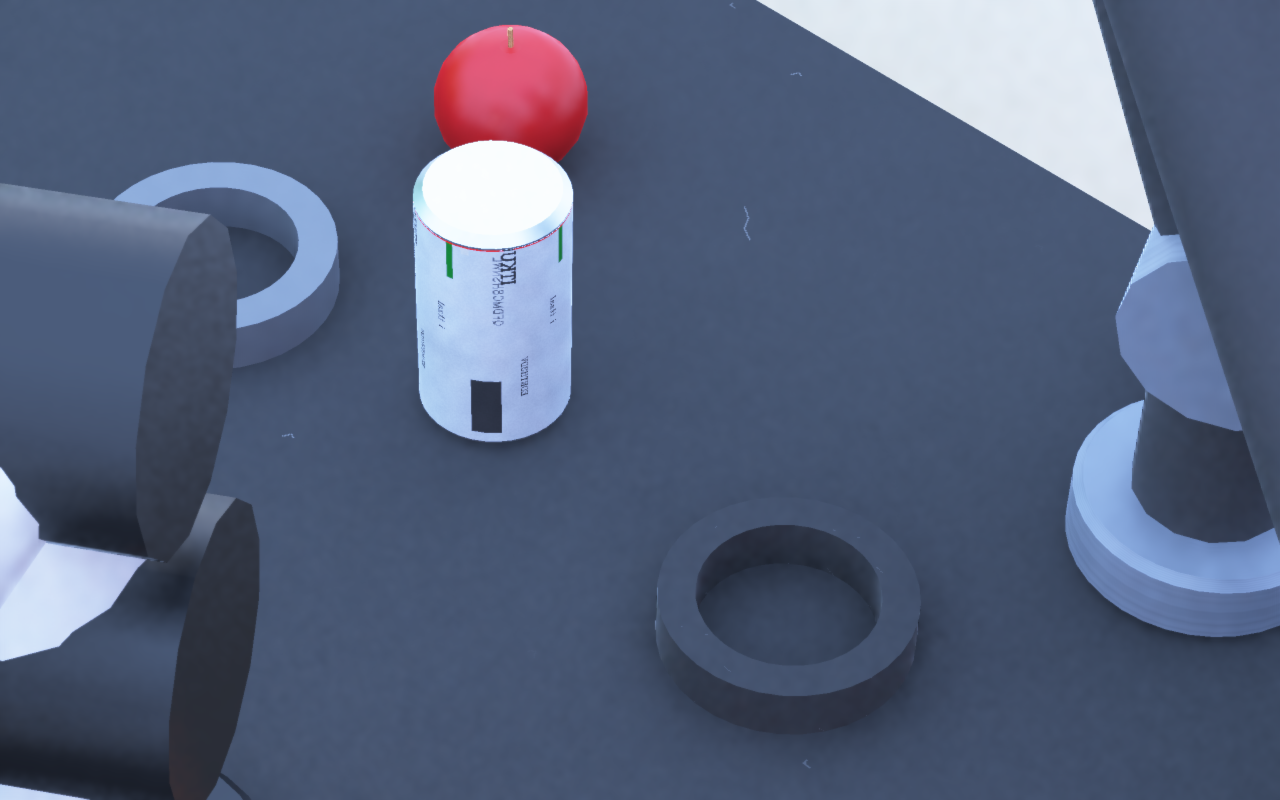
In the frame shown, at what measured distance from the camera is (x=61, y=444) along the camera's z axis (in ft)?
3.311

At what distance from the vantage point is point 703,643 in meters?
1.361

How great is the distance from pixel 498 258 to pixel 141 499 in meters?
0.387

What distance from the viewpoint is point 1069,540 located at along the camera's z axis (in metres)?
1.427

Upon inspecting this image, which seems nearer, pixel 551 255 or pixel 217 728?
pixel 217 728

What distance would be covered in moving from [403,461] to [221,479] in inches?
3.06

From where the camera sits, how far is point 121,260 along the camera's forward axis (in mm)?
1018

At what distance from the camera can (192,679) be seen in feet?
3.672

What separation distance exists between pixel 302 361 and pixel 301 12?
0.243m

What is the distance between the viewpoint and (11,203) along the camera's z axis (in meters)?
1.039

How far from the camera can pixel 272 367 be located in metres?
1.498

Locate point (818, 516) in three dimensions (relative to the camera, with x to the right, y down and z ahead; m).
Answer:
(0.074, 0.048, 1.410)

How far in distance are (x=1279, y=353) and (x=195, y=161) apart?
1.941 ft

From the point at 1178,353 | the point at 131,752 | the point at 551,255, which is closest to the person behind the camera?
the point at 131,752

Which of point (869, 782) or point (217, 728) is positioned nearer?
point (217, 728)

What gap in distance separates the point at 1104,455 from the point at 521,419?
9.75 inches

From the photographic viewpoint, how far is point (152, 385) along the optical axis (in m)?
1.013

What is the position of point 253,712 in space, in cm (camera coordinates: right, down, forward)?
(-15.5, 12.5, 136.1)

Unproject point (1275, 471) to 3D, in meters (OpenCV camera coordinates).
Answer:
(0.228, 0.026, 1.221)

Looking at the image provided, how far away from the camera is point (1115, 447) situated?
1.427 meters

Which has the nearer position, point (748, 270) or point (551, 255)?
point (551, 255)

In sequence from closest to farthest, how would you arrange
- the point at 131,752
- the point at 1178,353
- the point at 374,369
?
1. the point at 131,752
2. the point at 1178,353
3. the point at 374,369

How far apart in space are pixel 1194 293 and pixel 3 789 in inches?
18.74
